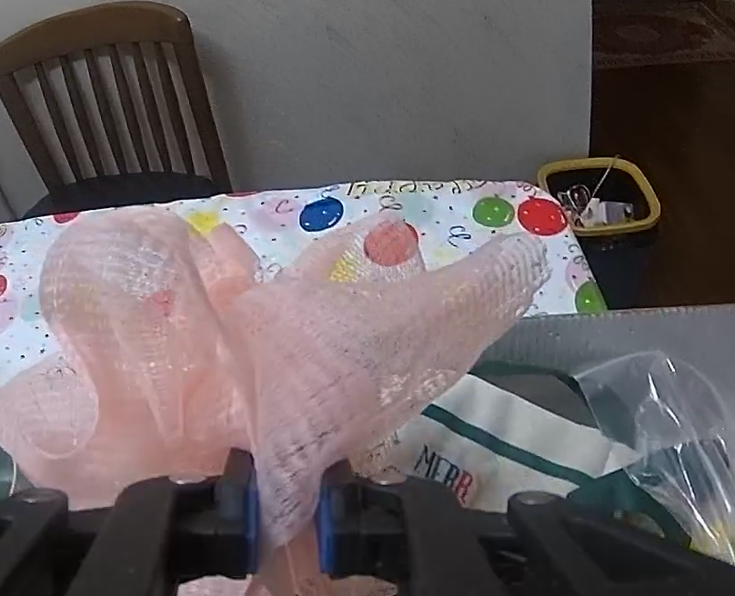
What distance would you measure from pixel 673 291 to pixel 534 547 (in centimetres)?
151.9

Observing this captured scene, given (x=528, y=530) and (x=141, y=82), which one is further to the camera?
(x=141, y=82)

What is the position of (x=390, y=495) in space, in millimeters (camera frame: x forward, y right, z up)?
(99, 4, -29)

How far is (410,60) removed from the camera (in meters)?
1.202

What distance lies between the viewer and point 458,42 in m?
1.181

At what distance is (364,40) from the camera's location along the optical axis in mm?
1172

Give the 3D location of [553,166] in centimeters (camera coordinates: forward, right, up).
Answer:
(132.6, 38.1, 26.3)

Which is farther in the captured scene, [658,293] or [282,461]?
[658,293]

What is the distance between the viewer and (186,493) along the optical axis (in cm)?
9.5

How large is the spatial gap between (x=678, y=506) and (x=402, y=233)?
321 mm

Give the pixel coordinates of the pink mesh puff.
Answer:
(266,343)

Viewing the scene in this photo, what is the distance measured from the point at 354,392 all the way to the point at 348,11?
1.132m

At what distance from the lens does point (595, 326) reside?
0.315 meters

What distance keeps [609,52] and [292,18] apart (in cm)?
158.2

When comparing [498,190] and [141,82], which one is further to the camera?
[141,82]

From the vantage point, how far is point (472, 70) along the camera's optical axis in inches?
48.08

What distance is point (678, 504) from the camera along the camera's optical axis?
263 mm

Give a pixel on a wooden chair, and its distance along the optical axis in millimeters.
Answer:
[113,97], 1189 millimeters

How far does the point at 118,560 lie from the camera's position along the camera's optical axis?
7.1 cm

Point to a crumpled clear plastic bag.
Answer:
[695, 444]
